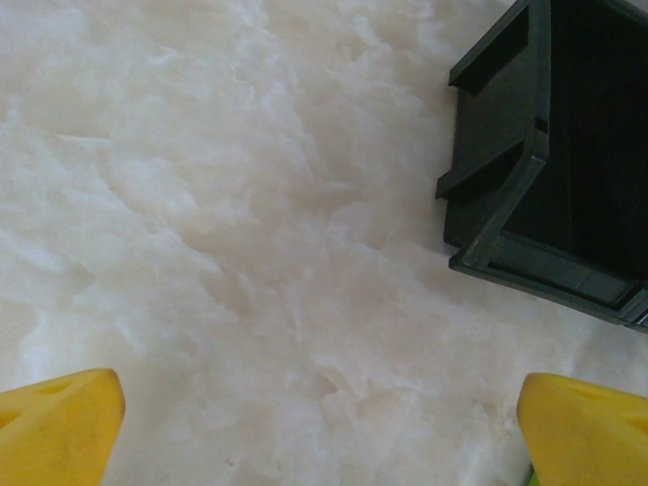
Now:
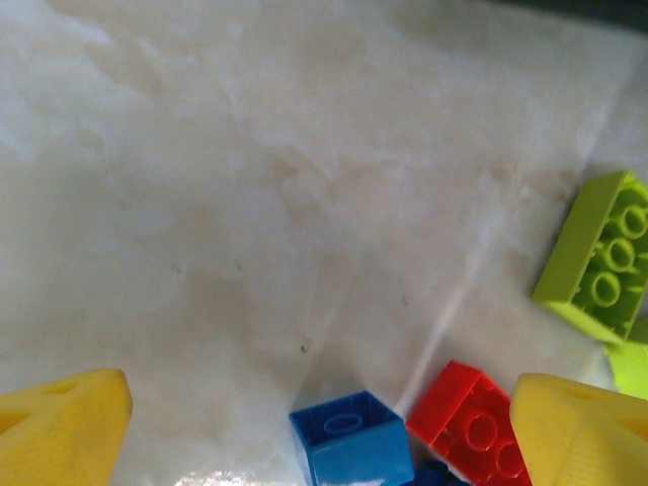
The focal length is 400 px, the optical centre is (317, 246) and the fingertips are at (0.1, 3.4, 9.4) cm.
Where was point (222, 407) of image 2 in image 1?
out of view
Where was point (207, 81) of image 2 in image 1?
[281, 309]
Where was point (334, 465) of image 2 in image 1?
out of view
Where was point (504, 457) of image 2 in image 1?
out of view
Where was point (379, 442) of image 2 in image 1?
out of view
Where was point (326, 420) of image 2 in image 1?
out of view
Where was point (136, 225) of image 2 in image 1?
[207, 419]
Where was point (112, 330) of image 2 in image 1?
out of view
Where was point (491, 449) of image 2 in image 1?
out of view
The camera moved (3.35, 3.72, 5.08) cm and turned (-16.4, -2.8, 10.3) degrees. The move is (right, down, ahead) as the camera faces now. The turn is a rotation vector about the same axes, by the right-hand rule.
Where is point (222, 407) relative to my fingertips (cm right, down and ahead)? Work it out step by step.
Same point in image 1: out of view, so can't triangulate
Depth by eye ~ 13.9 cm
Right of the camera = (x - centre x) * depth / focal length = (222 - 317) * 13.9 / 400 = -3.3 cm
Down from the camera = (y - centre y) * depth / focal length = (407 - 246) * 13.9 / 400 = 5.6 cm
Offset = (right, down, depth) - fingertips = (-3.3, 5.6, 13.9) - (0.1, 3.4, 9.4) = (-3.4, 2.2, 4.5) cm
Between the fingers? no
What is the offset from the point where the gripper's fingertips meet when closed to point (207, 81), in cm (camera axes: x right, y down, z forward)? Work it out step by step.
Same point in image 1: (281, 309)
Lens distortion: small
With the camera's turn undone = (281, 309) rotated by (16.4, 2.8, -10.3) degrees = (302, 198)
Shift in y = 198 - 81 = 117 px
Pixels from centre = 198 - 246 = -48 px
Depth = (focal length * move down - pixels from centre * move ahead) / shift = (400 * 3.72 - (-48) * 5.08) / 117 = (1488 - (-243.84)) / 117 = 1731.84 / 117 = 14.8 cm
Right of the camera = (x - centre x) * depth / focal length = (207 - 317) * 14.8 / 400 = -4.1 cm
Down from the camera = (y - centre y) * depth / focal length = (81 - 246) * 14.8 / 400 = -6.1 cm
Offset = (right, down, depth) - fingertips = (-4.1, -6.1, 14.8) - (0.1, 3.4, 9.4) = (-4.2, -9.5, 5.4) cm
Between the fingers? no
